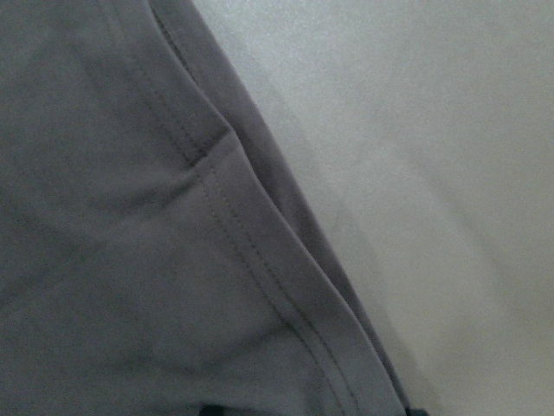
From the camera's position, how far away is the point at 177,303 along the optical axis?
0.144m

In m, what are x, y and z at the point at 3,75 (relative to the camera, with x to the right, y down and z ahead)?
(-0.108, -0.052, 0.157)

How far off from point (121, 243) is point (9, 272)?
44 millimetres

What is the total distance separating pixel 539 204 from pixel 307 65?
102 mm

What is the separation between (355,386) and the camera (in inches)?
5.49

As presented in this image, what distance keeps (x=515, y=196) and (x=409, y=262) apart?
0.155ft

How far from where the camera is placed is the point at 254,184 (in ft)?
0.482

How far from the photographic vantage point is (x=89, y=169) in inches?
5.94

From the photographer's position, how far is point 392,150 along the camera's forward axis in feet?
0.500

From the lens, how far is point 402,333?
146 millimetres

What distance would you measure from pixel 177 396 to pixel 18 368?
60 mm

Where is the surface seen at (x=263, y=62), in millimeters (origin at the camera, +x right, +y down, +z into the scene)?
(-6, -56, 157)

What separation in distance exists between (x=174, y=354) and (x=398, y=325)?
0.082 metres

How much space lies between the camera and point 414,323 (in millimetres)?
146

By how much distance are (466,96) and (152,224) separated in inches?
5.06

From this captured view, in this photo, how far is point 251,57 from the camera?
0.157m

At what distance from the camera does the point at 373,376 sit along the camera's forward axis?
0.140 m

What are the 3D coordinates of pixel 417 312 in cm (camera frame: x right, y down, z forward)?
(5.1, 3.9, 14.7)
